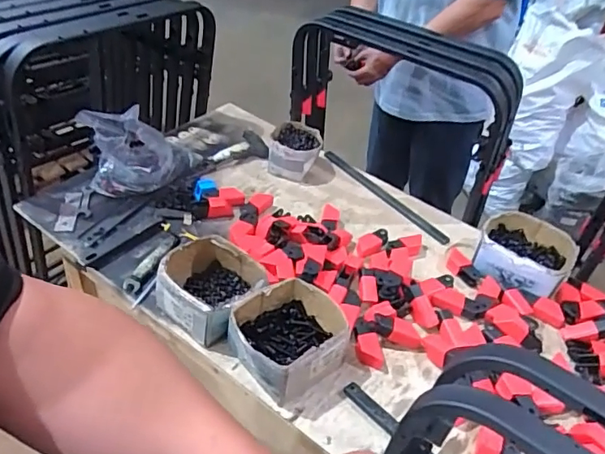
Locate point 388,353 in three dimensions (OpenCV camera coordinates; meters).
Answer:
(0.143, 0.210, 0.884)

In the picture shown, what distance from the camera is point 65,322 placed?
36.0 cm

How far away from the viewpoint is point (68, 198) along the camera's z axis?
1.118 meters

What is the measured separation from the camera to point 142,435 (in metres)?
0.344

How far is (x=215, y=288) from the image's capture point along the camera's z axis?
937 mm

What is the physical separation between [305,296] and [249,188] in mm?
404

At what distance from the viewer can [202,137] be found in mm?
1352

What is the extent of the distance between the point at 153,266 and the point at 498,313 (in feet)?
2.024

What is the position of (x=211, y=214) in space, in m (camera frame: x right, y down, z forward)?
(-0.189, -0.025, 1.105)

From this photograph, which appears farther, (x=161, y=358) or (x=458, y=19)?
(x=458, y=19)

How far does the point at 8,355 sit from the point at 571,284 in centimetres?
96.3

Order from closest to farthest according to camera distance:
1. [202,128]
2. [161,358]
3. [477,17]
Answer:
[161,358], [477,17], [202,128]

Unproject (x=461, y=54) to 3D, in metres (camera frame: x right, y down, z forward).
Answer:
(0.331, -0.358, 1.107)

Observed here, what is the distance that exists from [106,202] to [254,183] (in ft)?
1.061

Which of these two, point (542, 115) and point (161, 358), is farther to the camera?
point (542, 115)

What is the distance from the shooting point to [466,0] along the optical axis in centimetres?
126.5

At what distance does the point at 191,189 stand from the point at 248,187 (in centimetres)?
12.9

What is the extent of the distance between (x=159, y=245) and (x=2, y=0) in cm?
65.2

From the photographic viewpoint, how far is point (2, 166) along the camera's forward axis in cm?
109.8

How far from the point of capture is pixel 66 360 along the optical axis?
0.337m

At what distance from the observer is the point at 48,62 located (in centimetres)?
223.4

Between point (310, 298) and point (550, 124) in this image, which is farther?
point (550, 124)

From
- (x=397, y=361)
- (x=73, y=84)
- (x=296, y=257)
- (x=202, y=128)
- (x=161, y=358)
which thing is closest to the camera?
(x=161, y=358)
